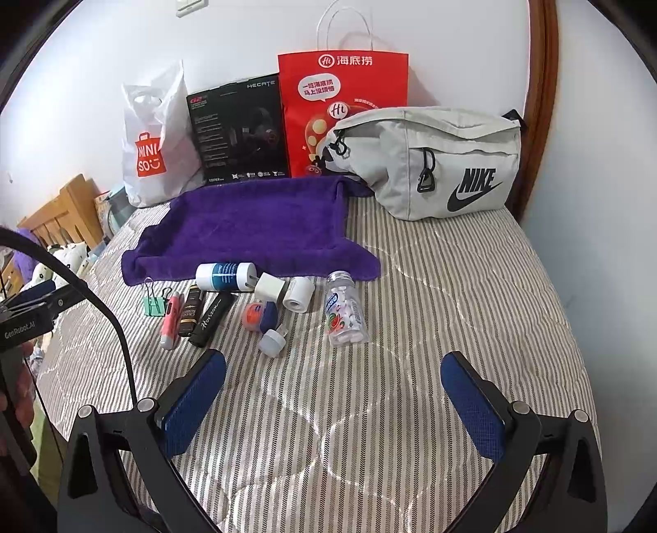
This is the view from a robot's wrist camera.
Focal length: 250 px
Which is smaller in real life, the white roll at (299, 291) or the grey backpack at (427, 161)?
white roll

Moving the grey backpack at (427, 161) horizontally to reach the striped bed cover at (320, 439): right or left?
left

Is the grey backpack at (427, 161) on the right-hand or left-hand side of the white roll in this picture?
right

